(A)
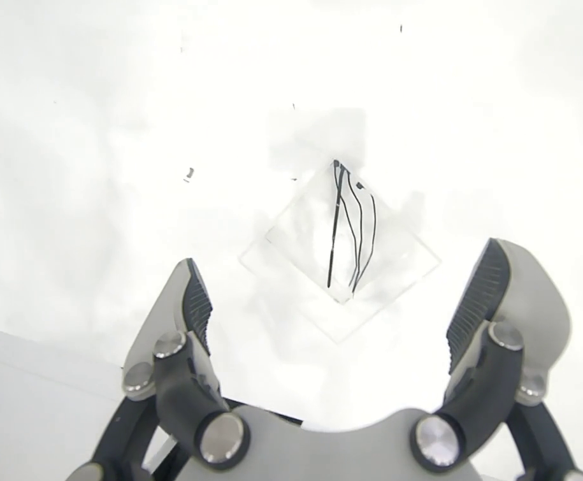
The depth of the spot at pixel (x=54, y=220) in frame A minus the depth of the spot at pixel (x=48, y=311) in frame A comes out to -4.0 centimeters.
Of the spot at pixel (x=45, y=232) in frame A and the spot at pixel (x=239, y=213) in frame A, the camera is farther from the spot at pixel (x=45, y=232) in frame A.
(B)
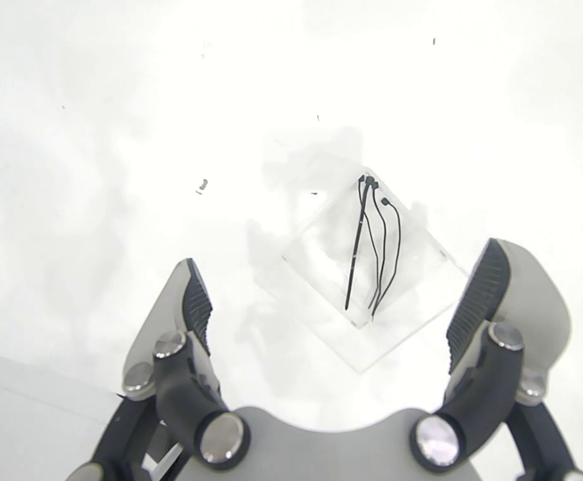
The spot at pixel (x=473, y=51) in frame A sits 15.1 centimeters from the camera.
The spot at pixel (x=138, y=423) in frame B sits 8.1 centimeters from the camera.
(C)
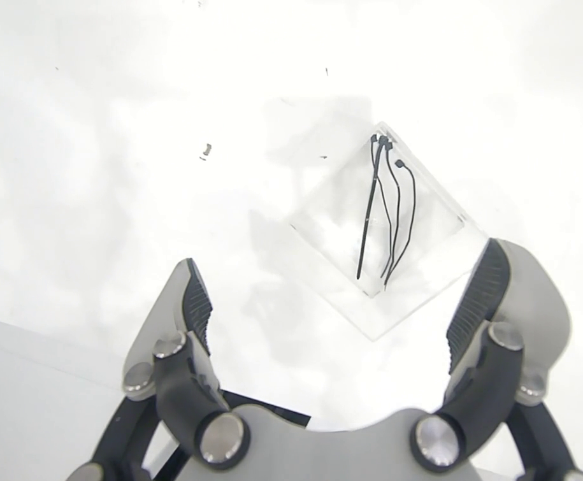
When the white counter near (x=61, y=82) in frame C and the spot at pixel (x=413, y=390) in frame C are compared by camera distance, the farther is the spot at pixel (x=413, y=390) in frame C.
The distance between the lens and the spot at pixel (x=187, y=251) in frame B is 22.4 centimeters.
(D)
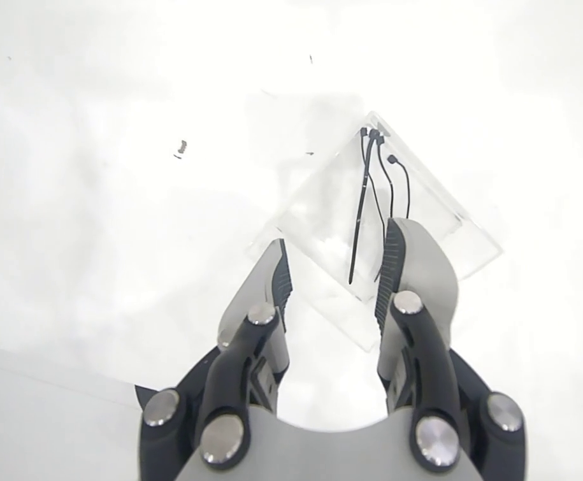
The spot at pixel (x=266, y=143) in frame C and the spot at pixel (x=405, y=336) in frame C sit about 17.8 centimeters from each other.
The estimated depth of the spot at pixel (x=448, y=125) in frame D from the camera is 14.4 centimeters.
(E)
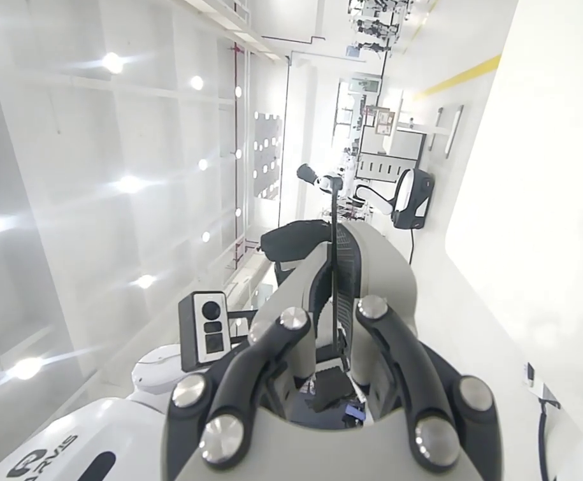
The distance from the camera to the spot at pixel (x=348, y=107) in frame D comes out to 15.2 centimeters.
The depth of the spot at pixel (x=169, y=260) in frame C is 23.6 centimeters.
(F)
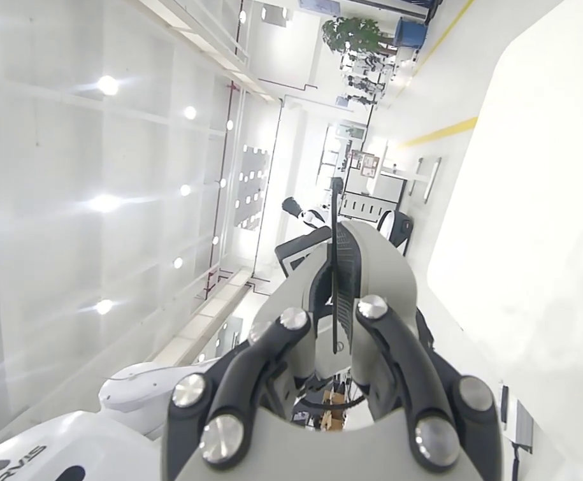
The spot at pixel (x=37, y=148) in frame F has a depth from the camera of 430.8 centimeters.
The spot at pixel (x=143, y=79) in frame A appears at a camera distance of 20.3 centimeters.
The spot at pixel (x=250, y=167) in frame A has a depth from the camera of 20.8 centimeters.
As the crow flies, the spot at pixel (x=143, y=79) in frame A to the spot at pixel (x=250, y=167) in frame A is 8.7 centimeters.
